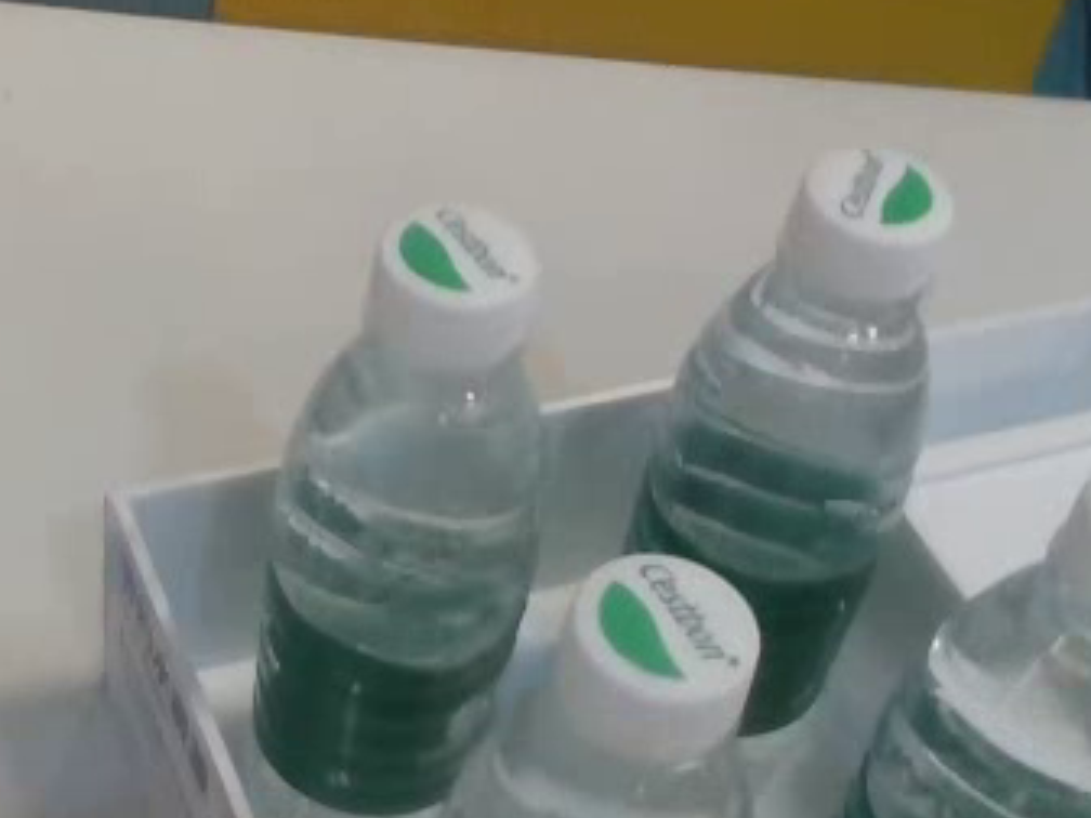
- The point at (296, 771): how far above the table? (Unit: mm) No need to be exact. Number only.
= 43
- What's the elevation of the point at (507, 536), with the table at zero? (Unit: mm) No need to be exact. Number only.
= 126
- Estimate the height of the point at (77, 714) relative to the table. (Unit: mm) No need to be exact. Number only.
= 0
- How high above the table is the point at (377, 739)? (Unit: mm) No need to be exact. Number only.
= 67
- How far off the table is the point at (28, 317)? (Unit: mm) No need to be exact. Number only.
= 0
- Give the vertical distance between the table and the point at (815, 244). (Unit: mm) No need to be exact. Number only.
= 179
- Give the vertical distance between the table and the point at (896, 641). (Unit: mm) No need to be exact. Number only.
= 46
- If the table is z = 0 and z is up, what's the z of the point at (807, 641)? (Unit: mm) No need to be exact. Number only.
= 72
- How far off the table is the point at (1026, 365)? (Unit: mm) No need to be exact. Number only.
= 61
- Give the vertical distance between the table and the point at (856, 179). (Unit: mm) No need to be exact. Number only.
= 187
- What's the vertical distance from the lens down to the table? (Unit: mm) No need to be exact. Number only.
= 427
